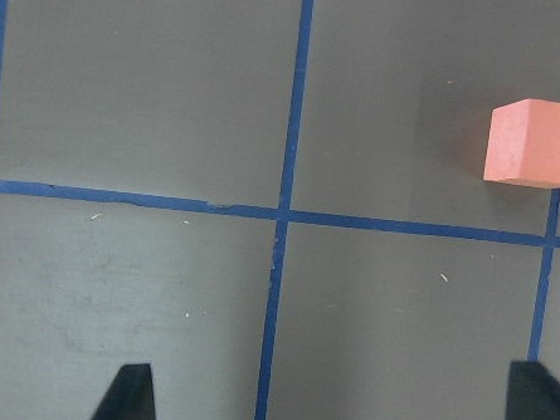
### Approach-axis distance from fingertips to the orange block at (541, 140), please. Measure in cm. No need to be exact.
Roughly 31 cm.

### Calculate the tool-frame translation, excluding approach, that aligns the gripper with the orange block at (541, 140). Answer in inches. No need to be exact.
You'd move 7 in right and 2 in up.

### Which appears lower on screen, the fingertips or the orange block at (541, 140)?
In the photo, the fingertips appear lower than the orange block at (541, 140).

